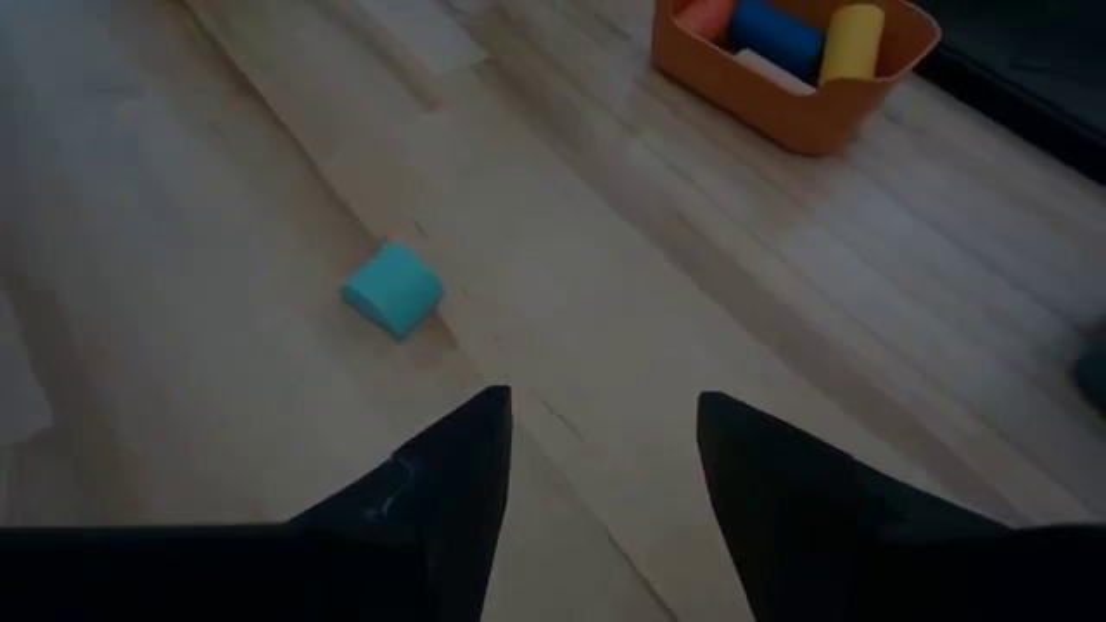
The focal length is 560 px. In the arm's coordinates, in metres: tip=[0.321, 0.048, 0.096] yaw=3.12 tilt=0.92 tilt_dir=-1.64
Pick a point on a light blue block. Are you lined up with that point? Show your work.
Light blue block: at (393, 292)
Where the gripper would land if lowered straight down: (569, 532)
Error right in the image ≈ -0.075 m
Error up in the image ≈ 0.091 m
Image right, in the arm's axes = (cos(yaw), sin(yaw)) = (cos(3.12), sin(3.12)) = (-1.000, 0.022)
Image up, in the arm's axes = (-sin(yaw), cos(yaw)) = (-0.022, -1.000)
Move = error right × image right + error up × image up = -0.075 × (-1.000, 0.022) + 0.091 × (-0.022, -1.000) = (0.073, -0.093) m
Target = tip + move = (0.321, 0.048) + (0.073, -0.093) = (0.394, -0.045) m
Length of the move = √(0.073² + (-0.093)²) = 0.118 m
Lined up (within 0.02 m)? 0.118 ≥ 0.02, so no
